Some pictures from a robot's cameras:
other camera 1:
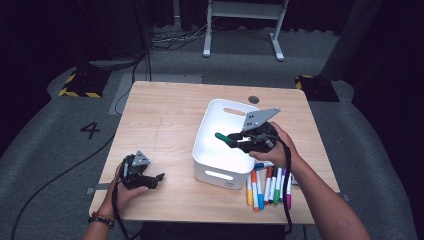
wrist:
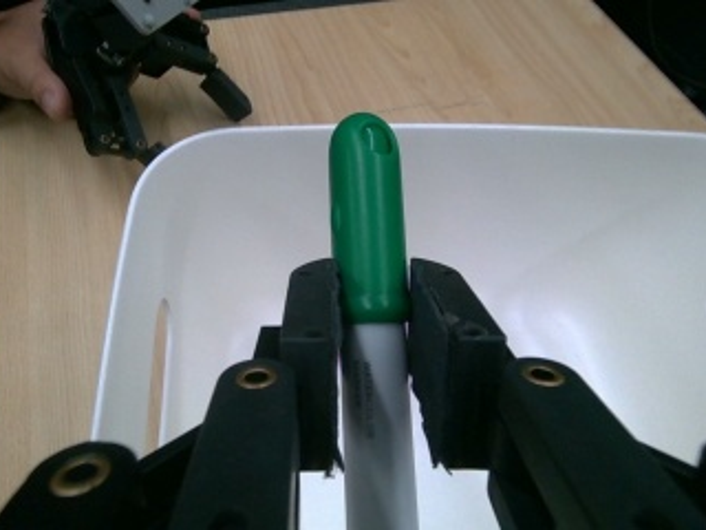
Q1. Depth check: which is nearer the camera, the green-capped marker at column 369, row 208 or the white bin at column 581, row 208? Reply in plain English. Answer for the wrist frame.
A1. Comparing the green-capped marker at column 369, row 208 and the white bin at column 581, row 208, the smaller distance from the camera belongs to the green-capped marker.

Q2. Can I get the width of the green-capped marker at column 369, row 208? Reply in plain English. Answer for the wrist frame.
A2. To fit around the green-capped marker at column 369, row 208, the fingers should spread 1.6 cm.

